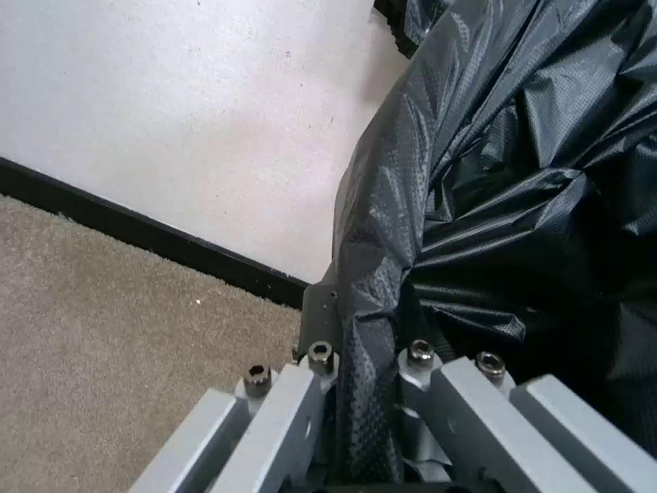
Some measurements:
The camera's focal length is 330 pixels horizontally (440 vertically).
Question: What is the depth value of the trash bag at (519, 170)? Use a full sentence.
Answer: From where the picture was taken, the trash bag at (519, 170) is about 17.3 cm away.

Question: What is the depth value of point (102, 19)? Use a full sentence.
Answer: From where the picture was taken, point (102, 19) is about 38.7 cm away.

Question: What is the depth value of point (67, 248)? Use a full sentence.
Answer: From where the picture was taken, point (67, 248) is about 49.3 cm away.

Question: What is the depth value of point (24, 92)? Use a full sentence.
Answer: From where the picture was taken, point (24, 92) is about 43.4 cm away.

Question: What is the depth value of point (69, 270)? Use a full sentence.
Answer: From where the picture was taken, point (69, 270) is about 47.8 cm away.

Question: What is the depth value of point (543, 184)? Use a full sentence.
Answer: From where the picture was taken, point (543, 184) is about 16.8 cm away.

